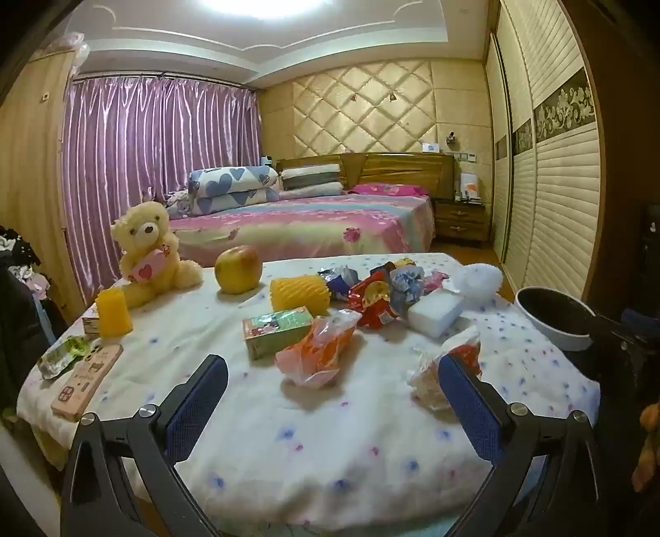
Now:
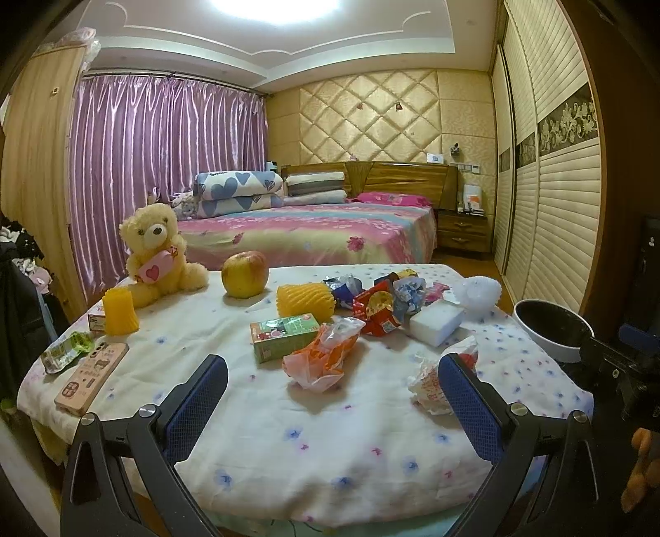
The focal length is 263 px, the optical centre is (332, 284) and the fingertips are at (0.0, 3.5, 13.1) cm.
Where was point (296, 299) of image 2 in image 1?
[289, 292]
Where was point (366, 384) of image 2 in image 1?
[363, 379]
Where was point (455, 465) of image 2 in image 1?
[459, 464]
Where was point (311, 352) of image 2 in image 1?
[304, 347]
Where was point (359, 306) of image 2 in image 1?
[355, 298]
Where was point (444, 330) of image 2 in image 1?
[444, 320]
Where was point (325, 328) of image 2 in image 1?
[318, 321]
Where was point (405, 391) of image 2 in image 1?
[404, 386]
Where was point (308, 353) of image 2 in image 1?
[301, 349]
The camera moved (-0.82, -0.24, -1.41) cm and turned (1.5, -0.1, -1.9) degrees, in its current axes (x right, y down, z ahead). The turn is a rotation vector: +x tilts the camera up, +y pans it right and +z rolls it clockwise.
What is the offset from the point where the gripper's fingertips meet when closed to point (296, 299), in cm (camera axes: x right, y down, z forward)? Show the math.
Match in image 1: (289, 292)
Lens distortion: small
Without the rotation = (289, 292) rotated by (-1.5, 0.1, 1.9) degrees = (289, 297)
Parallax in x = 289 − 296 = -7 px, too small to triangulate
Depth by eye ≈ 39.1 cm
Right of the camera = (x − centre x) × depth ÷ focal length = (296 − 332) × 39.1 ÷ 263 = -5.4 cm
Down from the camera = (y − centre y) × depth ÷ focal length = (299 − 284) × 39.1 ÷ 263 = 2.2 cm
Offset = (right, down, depth) − fingertips = (-5.4, 2.2, 39.1) − (0.0, 3.5, 13.1) = (-5.4, -1.3, 26.0) cm
Between the fingers? no
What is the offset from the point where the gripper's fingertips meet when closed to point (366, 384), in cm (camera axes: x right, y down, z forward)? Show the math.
Match in image 1: (363, 379)
Lens distortion: small
Without the rotation = (363, 379) rotated by (-1.5, 0.1, 1.9) degrees = (360, 388)
Parallax in x = 360 − 366 = -6 px, too small to triangulate
Depth by eye ≈ 28.8 cm
Right of the camera ≈ 3.9 cm
Down from the camera ≈ 11.6 cm
Offset = (right, down, depth) − fingertips = (3.9, 11.6, 28.8) − (0.0, 3.5, 13.1) = (3.9, 8.1, 15.7) cm
Between the fingers? no
